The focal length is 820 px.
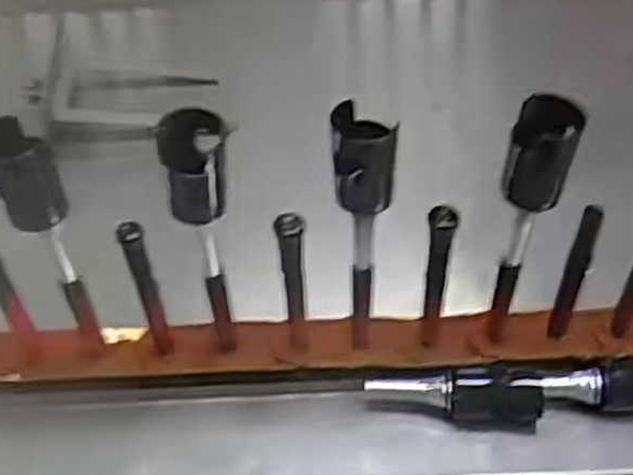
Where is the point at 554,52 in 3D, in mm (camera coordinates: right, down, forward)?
(315, -246, 1086)

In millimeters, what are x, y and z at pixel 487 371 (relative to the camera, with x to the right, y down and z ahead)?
(139, 109, 667)

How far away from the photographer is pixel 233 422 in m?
0.731

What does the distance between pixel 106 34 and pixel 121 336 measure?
61.9 centimetres

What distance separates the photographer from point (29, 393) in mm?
682

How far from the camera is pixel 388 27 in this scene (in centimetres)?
111.6

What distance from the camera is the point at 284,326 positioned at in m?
0.640

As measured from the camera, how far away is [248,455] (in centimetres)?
73.0

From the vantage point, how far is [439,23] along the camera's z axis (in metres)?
1.114

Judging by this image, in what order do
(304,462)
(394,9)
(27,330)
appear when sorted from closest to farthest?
1. (27,330)
2. (304,462)
3. (394,9)

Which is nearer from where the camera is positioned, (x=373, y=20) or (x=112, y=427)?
(x=112, y=427)

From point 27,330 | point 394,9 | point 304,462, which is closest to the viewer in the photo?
point 27,330

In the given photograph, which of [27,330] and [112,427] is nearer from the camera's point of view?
[27,330]

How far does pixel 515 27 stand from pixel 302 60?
29.2 cm

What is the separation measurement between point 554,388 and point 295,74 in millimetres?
668

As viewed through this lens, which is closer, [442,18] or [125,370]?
[125,370]

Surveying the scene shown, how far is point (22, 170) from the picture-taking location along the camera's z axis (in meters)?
0.508

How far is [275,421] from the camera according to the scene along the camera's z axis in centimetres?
72.0

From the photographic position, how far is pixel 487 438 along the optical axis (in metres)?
0.620

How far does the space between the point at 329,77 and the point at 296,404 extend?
1.863ft

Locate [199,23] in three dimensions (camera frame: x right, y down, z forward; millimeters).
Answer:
(-161, -295, 1129)

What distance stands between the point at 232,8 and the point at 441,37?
28.8 cm

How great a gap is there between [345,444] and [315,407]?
4.0 cm
